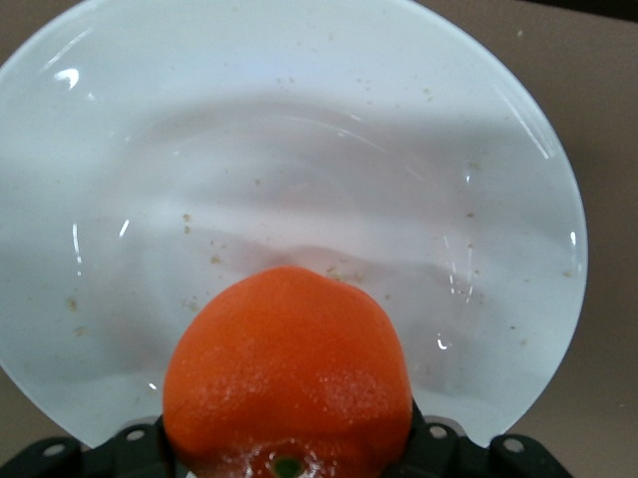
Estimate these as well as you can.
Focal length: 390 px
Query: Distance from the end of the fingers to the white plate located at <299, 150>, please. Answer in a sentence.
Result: The straight-line distance between the gripper tips and the white plate located at <299, 150> is 9.9 centimetres.
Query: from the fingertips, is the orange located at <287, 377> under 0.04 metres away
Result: No
